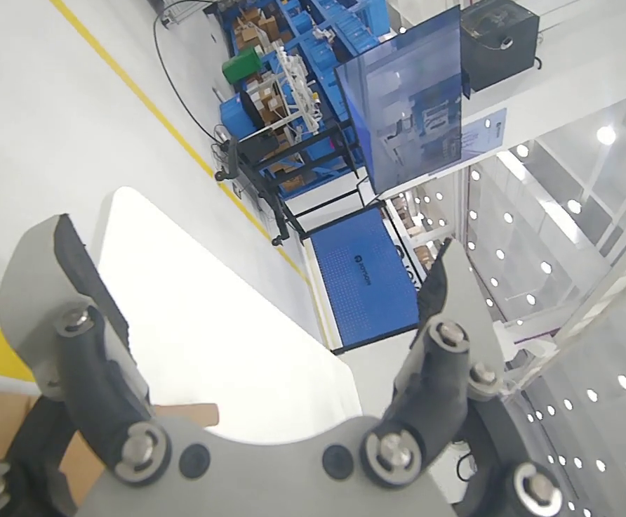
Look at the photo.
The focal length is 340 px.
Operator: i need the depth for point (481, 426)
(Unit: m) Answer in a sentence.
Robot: It's about 0.08 m away.
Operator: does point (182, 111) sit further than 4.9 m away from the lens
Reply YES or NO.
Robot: NO
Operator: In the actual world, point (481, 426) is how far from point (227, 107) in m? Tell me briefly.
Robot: 3.40 m or so.
